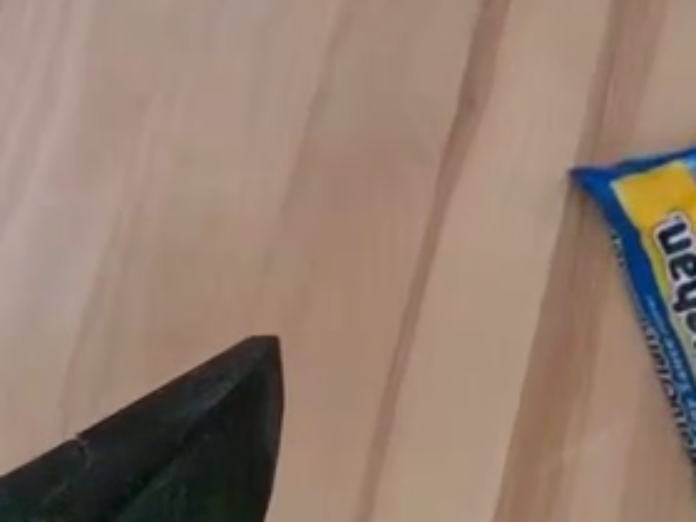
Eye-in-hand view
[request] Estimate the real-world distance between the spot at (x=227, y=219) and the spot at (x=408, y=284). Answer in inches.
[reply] 2.4
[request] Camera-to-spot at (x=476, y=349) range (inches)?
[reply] 10.5
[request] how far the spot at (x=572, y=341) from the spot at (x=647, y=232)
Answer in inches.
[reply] 1.8
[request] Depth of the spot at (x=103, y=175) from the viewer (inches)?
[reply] 9.6
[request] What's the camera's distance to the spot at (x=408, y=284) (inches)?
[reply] 10.4
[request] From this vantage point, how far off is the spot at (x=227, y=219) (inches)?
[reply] 9.9
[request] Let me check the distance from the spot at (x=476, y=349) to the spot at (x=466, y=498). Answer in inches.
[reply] 1.9
